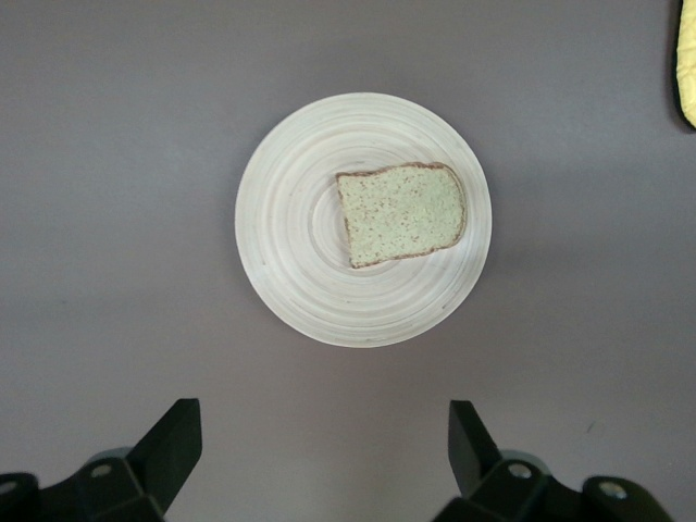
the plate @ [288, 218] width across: 29.6 centimetres.
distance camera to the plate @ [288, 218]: 51.1 centimetres.
